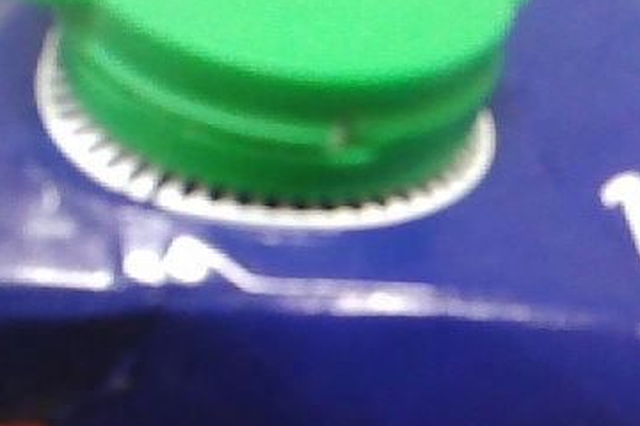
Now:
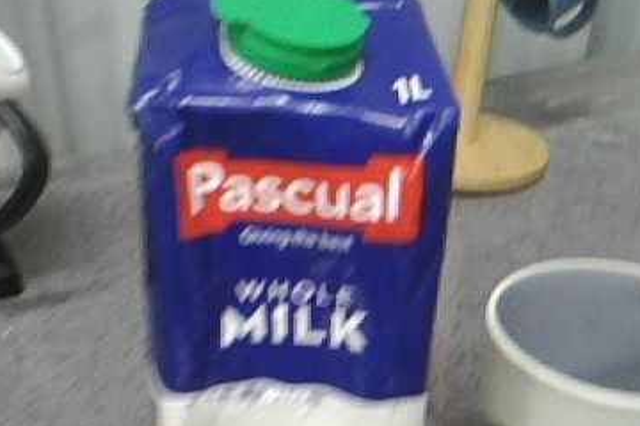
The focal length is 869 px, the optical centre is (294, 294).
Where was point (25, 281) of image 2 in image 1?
hidden
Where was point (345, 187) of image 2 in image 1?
moved
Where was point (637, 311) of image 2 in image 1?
out of view
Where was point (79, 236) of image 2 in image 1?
hidden
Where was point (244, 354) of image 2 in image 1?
out of view
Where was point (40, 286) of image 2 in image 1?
out of view
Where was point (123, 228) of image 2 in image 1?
hidden
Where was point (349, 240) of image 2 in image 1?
moved
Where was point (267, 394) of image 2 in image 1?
out of view
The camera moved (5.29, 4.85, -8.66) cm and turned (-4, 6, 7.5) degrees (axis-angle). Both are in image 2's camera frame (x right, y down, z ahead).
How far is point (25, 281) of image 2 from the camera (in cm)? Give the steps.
Match in image 1: hidden, so can't triangulate
Depth by eye ≈ 47.8 cm
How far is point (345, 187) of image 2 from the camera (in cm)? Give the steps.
Match in image 1: it moved, so can't triangulate
Depth by eye ≈ 19.1 cm
